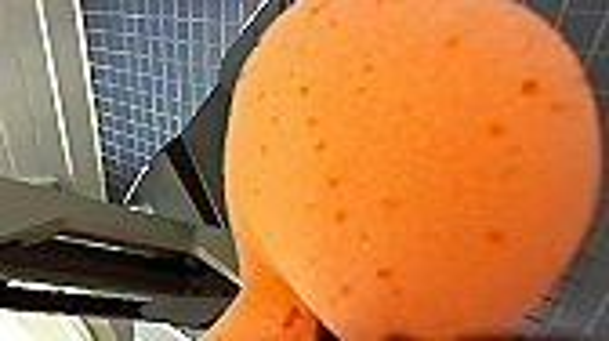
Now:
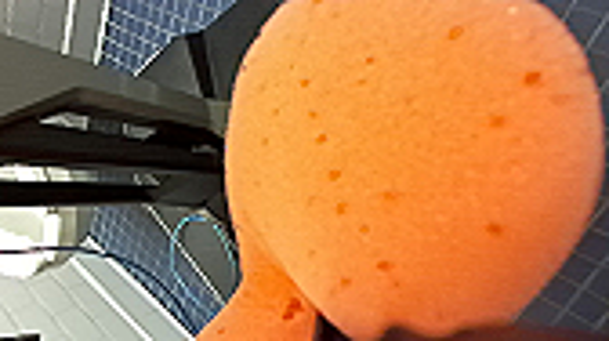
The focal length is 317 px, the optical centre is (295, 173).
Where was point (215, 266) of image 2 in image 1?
out of view
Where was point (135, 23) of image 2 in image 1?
[122, 108]
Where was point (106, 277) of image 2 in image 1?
out of view
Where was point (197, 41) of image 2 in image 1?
[178, 150]
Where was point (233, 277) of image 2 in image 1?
out of view
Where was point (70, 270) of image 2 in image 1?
out of view
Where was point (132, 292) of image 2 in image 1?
out of view
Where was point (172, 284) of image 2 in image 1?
out of view
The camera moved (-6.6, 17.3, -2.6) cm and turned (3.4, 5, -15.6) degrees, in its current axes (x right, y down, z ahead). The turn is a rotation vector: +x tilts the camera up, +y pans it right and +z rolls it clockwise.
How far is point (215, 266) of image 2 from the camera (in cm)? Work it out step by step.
Same point in image 1: out of view, so can't triangulate
Estimated depth ~ 53.4 cm
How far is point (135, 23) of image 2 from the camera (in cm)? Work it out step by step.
Same point in image 1: (122, 108)
Lens distortion: small
With the camera's turn undone = (122, 108) rotated by (-3.4, -5, 15.6) degrees = (110, 75)
Shift in y = 75 - 23 = 52 px
Pixels from centre = 75 - 173 = -98 px
Depth = (focal length * move down - pixels from centre * move ahead) / shift = (317 * 17.3 - (-98) * (-2.6)) / 52 = (5484.1 - 254.8) / 52 = 5229.3 / 52 = 100.6 cm
